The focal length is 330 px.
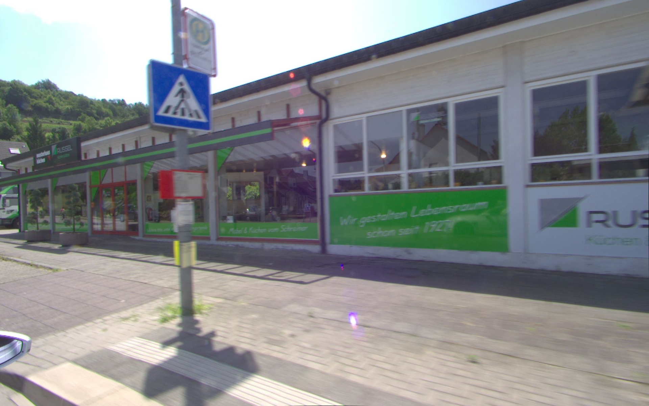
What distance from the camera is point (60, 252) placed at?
9914 millimetres

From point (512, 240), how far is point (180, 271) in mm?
6733

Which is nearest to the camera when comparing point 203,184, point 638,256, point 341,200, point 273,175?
point 638,256

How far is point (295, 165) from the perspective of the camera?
1250 cm

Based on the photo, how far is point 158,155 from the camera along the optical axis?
31.0 feet

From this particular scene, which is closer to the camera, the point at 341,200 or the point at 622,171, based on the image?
the point at 341,200

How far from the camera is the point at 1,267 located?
8.20m

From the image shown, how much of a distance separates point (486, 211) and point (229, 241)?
7681 mm

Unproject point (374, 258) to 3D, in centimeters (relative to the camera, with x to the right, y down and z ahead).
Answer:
(119, 116, 810)

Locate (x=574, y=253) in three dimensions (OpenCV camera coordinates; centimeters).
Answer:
(457, 78, 607)

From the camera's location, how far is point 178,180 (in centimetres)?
1755

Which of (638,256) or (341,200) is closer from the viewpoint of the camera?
(638,256)

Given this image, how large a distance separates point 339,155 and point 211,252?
480 cm

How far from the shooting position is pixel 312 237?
9.19 meters

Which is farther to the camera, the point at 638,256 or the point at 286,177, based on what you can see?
the point at 286,177

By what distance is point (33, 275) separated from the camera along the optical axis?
23.0ft

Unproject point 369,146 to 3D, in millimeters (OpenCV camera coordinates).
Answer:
(1225, -1641, 9039)

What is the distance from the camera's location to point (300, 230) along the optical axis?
370 inches

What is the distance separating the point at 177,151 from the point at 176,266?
314 cm

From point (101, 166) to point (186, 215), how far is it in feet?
10.9

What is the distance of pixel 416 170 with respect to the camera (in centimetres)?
766

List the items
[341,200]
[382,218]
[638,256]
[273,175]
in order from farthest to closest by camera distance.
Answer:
[273,175] > [341,200] > [382,218] > [638,256]

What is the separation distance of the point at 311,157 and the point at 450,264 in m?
5.43
